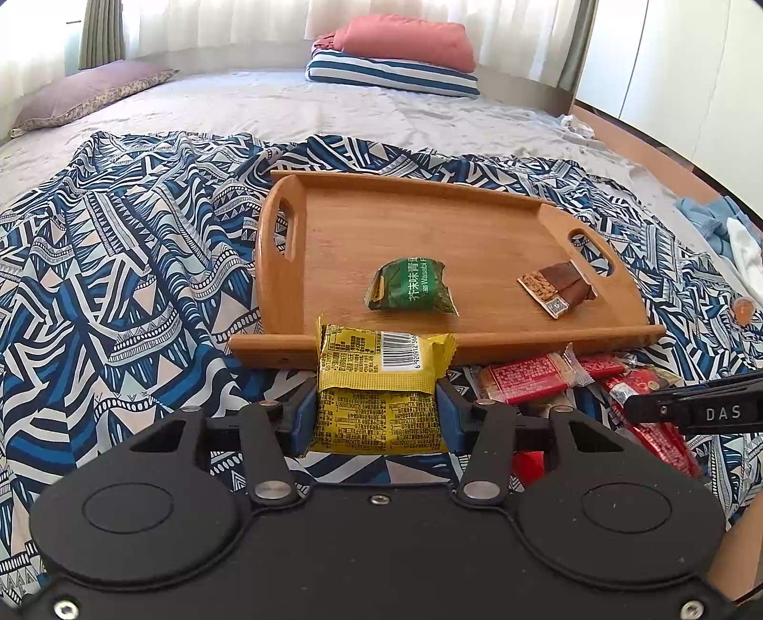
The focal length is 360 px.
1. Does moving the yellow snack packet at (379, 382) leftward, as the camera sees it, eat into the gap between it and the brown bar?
no
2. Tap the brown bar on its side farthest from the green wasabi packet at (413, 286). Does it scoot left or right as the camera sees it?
left
